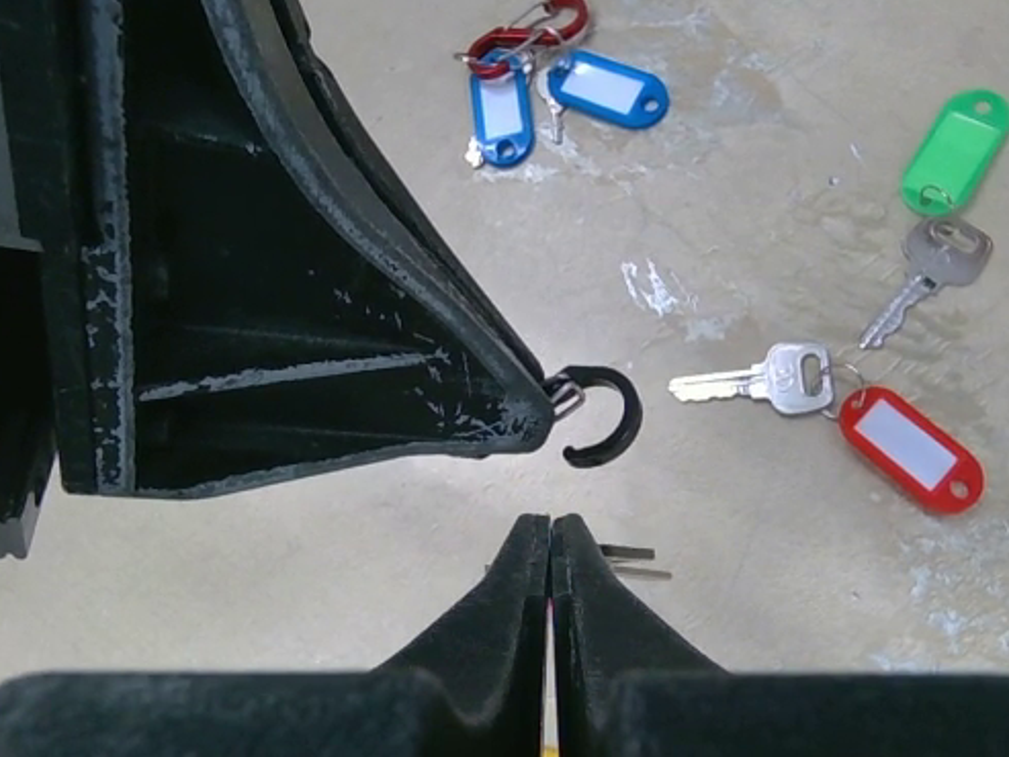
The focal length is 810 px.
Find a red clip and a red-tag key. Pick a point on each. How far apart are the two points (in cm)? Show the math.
Red clip: at (516, 35), depth ≈ 31.2 cm
Red-tag key: at (885, 428), depth ≈ 25.0 cm
Difference across the image ≈ 19.5 cm
Depth difference = 31.2 − 25.0 = 6.2 cm
Distance = √(difference across the image² + depth difference²) = √(19.5² + 6.2²) = 20.5 cm
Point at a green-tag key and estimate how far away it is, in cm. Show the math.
Location: (973, 127)
Edges: (928, 136), (985, 170)
Size in pixels = √((985 − 928)² + (170 − 136)²) = 66 px
True size ≈ 2.1 cm
Depth = focal length × true size ÷ size in pixels = 810 × 2.1 ÷ 66 = 25.8 cm
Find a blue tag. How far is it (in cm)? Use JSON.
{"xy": [590, 84], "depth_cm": 30.3}
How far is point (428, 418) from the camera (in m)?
0.152
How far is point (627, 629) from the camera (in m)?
0.090
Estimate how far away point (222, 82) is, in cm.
9.7
